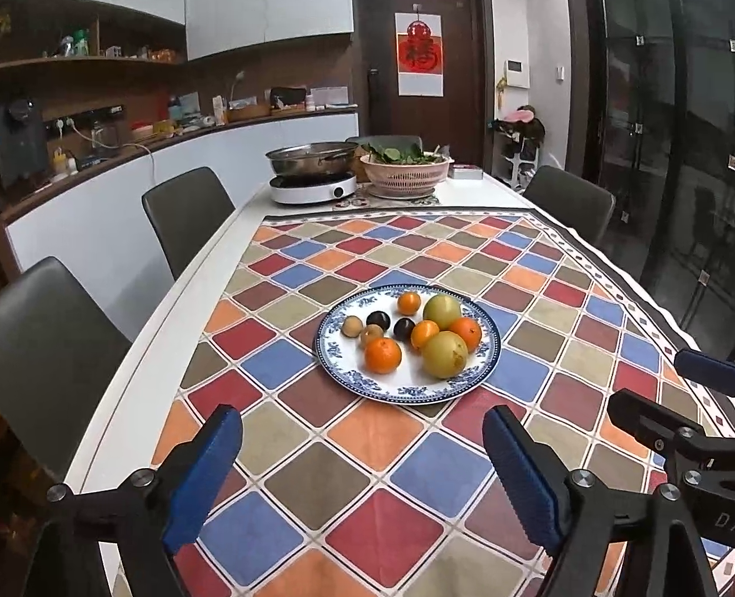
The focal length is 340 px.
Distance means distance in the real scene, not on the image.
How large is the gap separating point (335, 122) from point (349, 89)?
13.07 inches

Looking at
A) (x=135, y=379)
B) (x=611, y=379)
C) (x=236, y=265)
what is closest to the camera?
(x=611, y=379)

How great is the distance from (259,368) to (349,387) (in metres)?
0.116

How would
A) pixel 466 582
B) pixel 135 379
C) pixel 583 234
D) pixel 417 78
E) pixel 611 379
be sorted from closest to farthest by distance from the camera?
pixel 466 582 < pixel 611 379 < pixel 135 379 < pixel 583 234 < pixel 417 78

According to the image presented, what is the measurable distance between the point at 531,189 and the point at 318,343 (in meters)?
0.910

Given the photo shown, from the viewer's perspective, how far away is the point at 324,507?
235 mm

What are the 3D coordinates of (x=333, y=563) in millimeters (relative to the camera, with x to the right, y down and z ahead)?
(-24, 193, 194)

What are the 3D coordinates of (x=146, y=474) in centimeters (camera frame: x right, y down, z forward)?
(-5.8, 4.6, 6.7)

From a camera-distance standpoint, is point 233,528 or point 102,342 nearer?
point 233,528

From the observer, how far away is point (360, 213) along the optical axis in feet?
2.673

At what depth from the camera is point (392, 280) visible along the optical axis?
1.749ft

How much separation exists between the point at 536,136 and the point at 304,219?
73.09 inches

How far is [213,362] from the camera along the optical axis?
38.6 cm

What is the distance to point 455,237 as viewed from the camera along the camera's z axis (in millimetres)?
674

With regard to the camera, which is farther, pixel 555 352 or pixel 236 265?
pixel 236 265

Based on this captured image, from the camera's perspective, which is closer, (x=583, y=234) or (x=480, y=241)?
(x=480, y=241)

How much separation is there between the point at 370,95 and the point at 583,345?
2304 millimetres

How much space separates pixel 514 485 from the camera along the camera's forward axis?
0.276 feet

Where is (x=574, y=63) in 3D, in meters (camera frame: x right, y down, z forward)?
(1.179, -1.362, 1.335)

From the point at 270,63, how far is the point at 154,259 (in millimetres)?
1519

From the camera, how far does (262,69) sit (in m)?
1.788

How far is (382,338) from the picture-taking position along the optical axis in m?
0.360

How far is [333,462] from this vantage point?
0.895 ft
